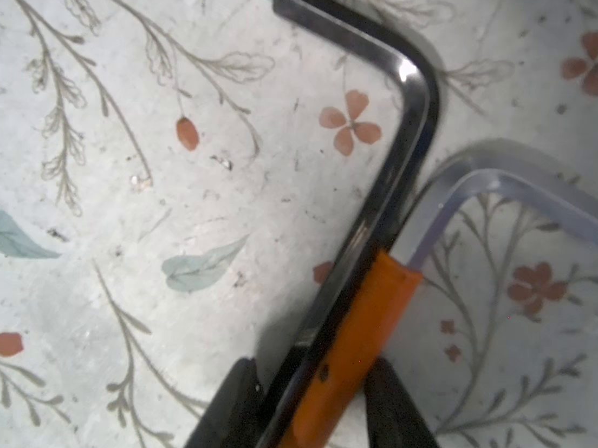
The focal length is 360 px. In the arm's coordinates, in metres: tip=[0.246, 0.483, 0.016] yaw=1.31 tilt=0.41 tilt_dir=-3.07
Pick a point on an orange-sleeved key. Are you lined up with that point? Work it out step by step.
Orange-sleeved key: at (353, 338)
Where the gripper would land: (310, 379)
Error right in the picture ≈ 0.011 m
Error up in the picture ≈ 0.013 m
Picture right, in the arm's axes = (cos(yaw), sin(yaw)) = (cos(1.31), sin(1.31)) = (0.258, 0.966)
Picture up, in the arm's axes = (-sin(yaw), cos(yaw)) = (-0.966, 0.258)
Move = error right · picture right + error up · picture up = 0.011 · (0.258, 0.966) + 0.013 · (-0.966, 0.258) = (-0.010, 0.014) m
New position = tip + move = (0.246, 0.483) + (-0.010, 0.014) = (0.236, 0.497) m
Length of the move = √((-0.010)² + 0.014²) = 0.017 m
Lined up (within 0.02 m)? 0.017 < 0.02, so yes
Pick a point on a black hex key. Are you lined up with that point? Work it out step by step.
Black hex key: at (409, 109)
Where the gripper would land: (310, 379)
Error right in the picture ≈ 0.024 m
Error up in the picture ≈ 0.064 m
Picture right, in the arm's axes = (cos(yaw), sin(yaw)) = (cos(1.31), sin(1.31)) = (0.258, 0.966)
Picture up, in the arm's axes = (-sin(yaw), cos(yaw)) = (-0.966, 0.258)
Move = error right · picture right + error up · picture up = 0.024 · (0.258, 0.966) + 0.064 · (-0.966, 0.258) = (-0.056, 0.040) m
New position = tip + move = (0.246, 0.483) + (-0.056, 0.040) = (0.190, 0.523) m
Length of the move = √((-0.056)² + 0.040²) = 0.069 m
Lined up (within 0.02 m)? 0.069 ≥ 0.02, so no
